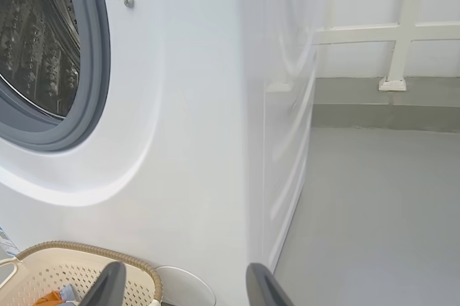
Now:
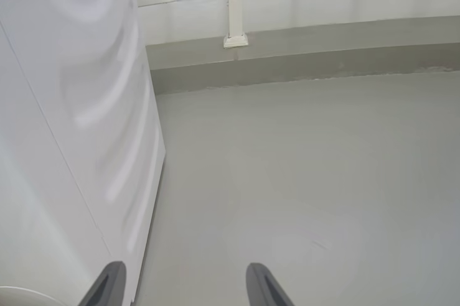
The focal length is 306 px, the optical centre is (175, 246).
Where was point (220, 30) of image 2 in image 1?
[376, 72]
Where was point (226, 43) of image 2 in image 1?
[382, 86]
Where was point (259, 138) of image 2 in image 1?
[404, 184]
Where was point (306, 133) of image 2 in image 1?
[459, 188]
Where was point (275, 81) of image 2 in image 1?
[429, 130]
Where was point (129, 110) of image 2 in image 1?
[295, 144]
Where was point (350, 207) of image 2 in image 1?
out of view
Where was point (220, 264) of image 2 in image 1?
[346, 297]
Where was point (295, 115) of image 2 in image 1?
[448, 167]
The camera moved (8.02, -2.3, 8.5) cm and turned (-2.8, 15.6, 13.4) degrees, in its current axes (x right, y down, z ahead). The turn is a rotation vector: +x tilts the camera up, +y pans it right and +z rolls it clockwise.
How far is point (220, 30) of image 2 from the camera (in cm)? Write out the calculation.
Match in image 1: (376, 72)
Lens distortion: too large to triangulate
Estimated depth ≈ 97.1 cm
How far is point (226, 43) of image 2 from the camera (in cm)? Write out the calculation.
Match in image 1: (382, 86)
Lens distortion: too large to triangulate
Estimated depth ≈ 91.6 cm
